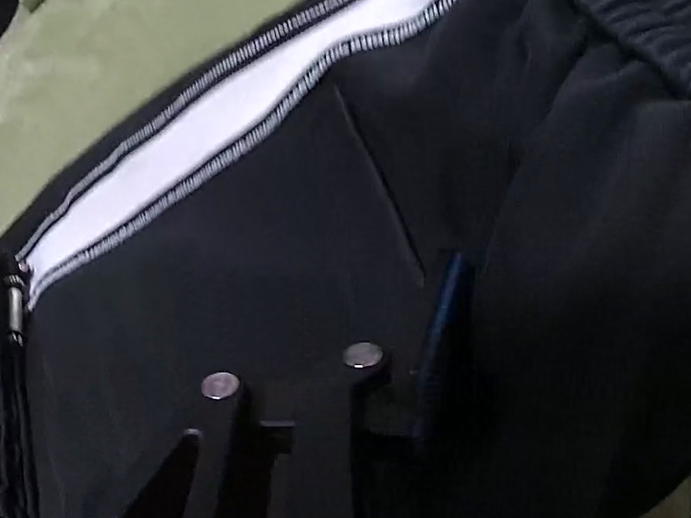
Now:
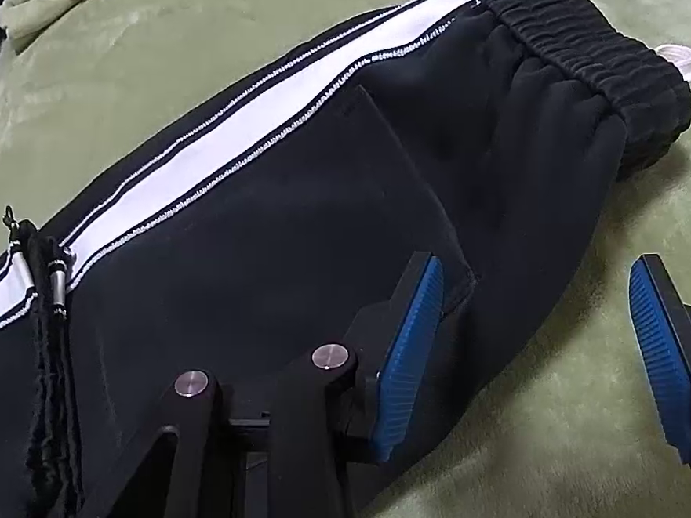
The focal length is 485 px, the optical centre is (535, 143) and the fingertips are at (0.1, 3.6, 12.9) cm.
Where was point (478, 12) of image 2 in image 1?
out of view
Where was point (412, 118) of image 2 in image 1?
[402, 148]
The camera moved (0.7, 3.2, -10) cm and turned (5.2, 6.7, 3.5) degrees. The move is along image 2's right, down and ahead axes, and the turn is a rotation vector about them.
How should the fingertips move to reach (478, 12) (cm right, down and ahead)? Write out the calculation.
Same point in image 1: out of view, so can't triangulate
Depth by eye ≈ 24.2 cm
Right of the camera ≈ -2.9 cm
Down from the camera ≈ -6.7 cm
From the fingertips = (right, down, depth) - fingertips = (-2.9, -6.7, 24.2) - (0.1, 3.6, 12.9) = (-3.0, -10.3, 11.3) cm
Between the fingers? no
